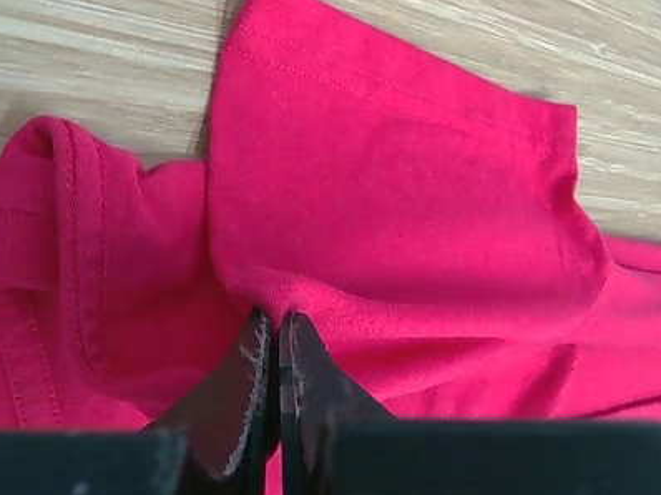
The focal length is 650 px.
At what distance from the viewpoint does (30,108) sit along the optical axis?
5.88 inches

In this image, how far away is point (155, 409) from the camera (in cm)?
16.7

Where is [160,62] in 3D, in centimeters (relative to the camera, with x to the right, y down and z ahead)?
(-4.5, -4.9, 16.8)

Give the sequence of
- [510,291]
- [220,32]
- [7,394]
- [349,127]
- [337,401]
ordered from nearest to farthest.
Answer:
[337,401], [7,394], [220,32], [349,127], [510,291]

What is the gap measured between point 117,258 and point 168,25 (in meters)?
0.062

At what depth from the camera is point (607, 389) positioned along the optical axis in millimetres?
349

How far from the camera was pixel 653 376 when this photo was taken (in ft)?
1.255

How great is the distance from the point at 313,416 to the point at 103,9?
0.393ft

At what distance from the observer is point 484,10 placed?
9.62 inches

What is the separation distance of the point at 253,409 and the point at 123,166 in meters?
0.093

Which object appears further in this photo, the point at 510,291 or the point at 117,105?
the point at 510,291

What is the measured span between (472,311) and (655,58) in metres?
0.183

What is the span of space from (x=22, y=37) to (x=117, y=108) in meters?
0.027

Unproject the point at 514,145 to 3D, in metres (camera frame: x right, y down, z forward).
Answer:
(0.073, -0.041, 0.263)

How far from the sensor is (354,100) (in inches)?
8.26

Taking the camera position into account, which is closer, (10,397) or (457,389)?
(10,397)

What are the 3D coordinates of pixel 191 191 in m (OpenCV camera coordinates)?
(-0.038, -0.015, 0.176)

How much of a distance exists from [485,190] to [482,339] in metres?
0.058

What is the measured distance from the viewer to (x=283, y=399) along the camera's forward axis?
0.310 ft

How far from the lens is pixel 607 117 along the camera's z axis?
0.310 m

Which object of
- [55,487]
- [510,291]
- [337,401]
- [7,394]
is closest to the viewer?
[55,487]

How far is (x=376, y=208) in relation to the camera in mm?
219
